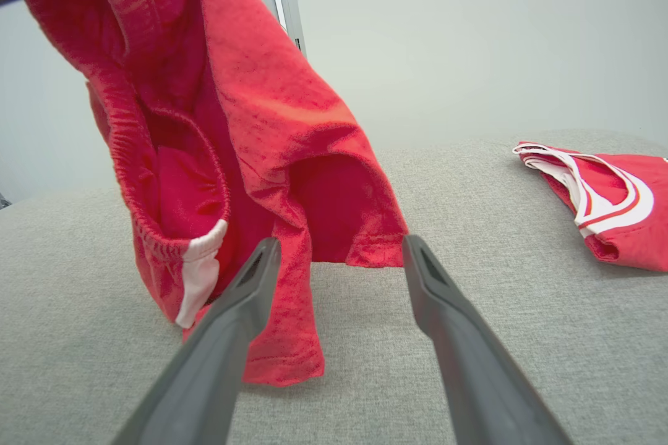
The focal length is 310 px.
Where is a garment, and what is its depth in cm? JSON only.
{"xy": [255, 142], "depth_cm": 13.2}
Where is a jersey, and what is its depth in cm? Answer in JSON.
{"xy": [633, 204], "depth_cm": 21.4}
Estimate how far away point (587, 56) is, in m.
0.587
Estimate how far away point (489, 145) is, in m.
0.391
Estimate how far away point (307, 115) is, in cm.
12.7
